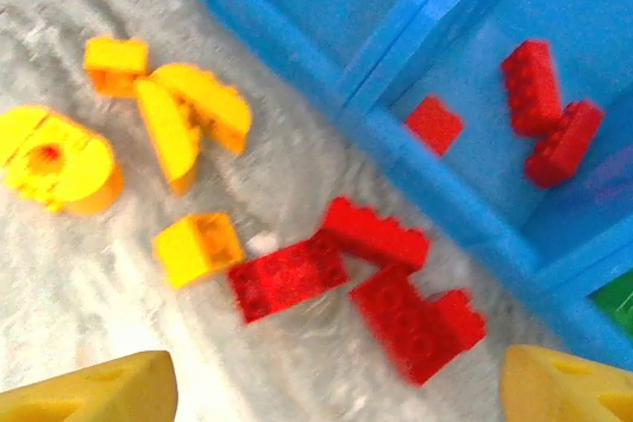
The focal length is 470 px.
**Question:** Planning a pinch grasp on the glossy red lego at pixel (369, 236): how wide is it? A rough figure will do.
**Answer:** It measures about 3 cm.

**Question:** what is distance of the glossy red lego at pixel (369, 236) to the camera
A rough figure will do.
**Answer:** 26 cm from the camera.

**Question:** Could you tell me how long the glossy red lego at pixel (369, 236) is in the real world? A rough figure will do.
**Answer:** Approximately 6 cm.

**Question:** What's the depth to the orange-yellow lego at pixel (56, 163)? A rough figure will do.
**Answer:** The orange-yellow lego at pixel (56, 163) sits about 24 cm away.

